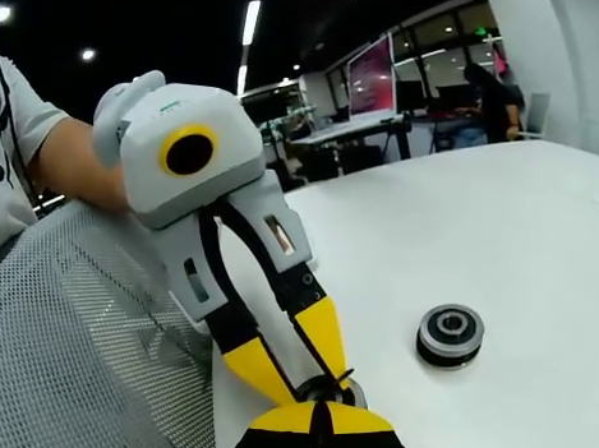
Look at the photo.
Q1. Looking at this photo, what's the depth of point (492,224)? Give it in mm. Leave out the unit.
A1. 264

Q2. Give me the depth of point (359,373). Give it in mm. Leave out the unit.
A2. 146

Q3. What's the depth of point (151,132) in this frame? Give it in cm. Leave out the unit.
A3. 10.4

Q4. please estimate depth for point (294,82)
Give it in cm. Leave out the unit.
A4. 412.1

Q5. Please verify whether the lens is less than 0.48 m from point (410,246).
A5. yes

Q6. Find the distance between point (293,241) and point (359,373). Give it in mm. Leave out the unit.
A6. 91

